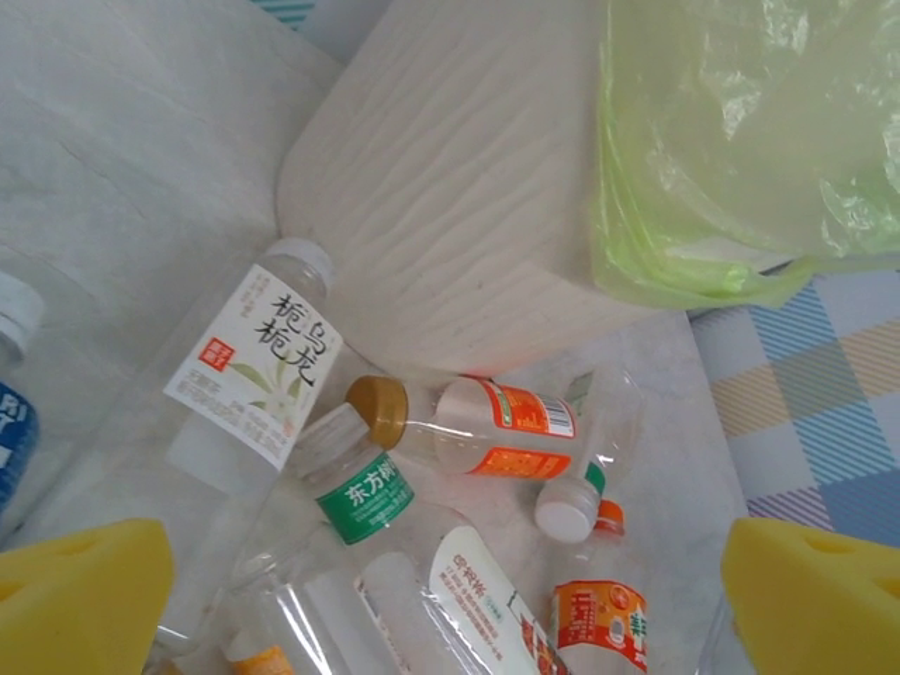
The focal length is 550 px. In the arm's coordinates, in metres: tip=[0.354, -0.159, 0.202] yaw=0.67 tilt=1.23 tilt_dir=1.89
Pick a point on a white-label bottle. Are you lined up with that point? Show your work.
White-label bottle: pixel (260, 359)
Spot straight below the gripper: (93, 651)
Error right in the image ~ 0.014 m
Error up in the image ~ 0.106 m
Image right, in the arm's axes = (cos(yaw), sin(yaw)) = (cos(0.67), sin(0.67)) = (0.784, 0.621)
Image up, in the arm's axes = (-sin(yaw), cos(yaw)) = (-0.621, 0.784)
Move = error right * image right + error up * image up = 0.014 * (0.784, 0.621) + 0.106 * (-0.621, 0.784) = (-0.055, 0.092) m
Goal = tip + move = (0.354, -0.159) + (-0.055, 0.092) = (0.299, -0.067) m
Distance to move = sqrt((-0.055)**2 + 0.092**2) = 0.107 m
Lined up (within 0.02 m)? 0.107 >= 0.02, so no
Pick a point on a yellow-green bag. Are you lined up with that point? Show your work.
Yellow-green bag: pixel (746, 141)
Spot straight below the gripper: (93, 651)
Error right in the image ~ 0.077 m
Error up in the image ~ 0.129 m
Image right, in the arm's axes = (cos(yaw), sin(yaw)) = (cos(0.67), sin(0.67)) = (0.784, 0.621)
Image up, in the arm's axes = (-sin(yaw), cos(yaw)) = (-0.621, 0.784)
Move = error right * image right + error up * image up = 0.077 * (0.784, 0.621) + 0.129 * (-0.621, 0.784) = (-0.020, 0.149) m
Goal = tip + move = (0.354, -0.159) + (-0.020, 0.149) = (0.334, -0.010) m
Distance to move = sqrt((-0.020)**2 + 0.149**2) = 0.150 m
Lined up (within 0.02 m)? 0.150 >= 0.02, so no
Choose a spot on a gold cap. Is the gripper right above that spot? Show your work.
Gold cap: pixel (380, 411)
Spot straight below the gripper: (93, 651)
Error right in the image ~ 0.086 m
Error up in the image ~ 0.112 m
Image right, in the arm's axes = (cos(yaw), sin(yaw)) = (cos(0.67), sin(0.67)) = (0.784, 0.621)
Image up, in the arm's axes = (-sin(yaw), cos(yaw)) = (-0.621, 0.784)
Move = error right * image right + error up * image up = 0.086 * (0.784, 0.621) + 0.112 * (-0.621, 0.784) = (-0.002, 0.141) m
Goal = tip + move = (0.354, -0.159) + (-0.002, 0.141) = (0.352, -0.018) m
Distance to move = sqrt((-0.002)**2 + 0.141**2) = 0.141 m
Lined up (within 0.02 m)? 0.141 >= 0.02, so no
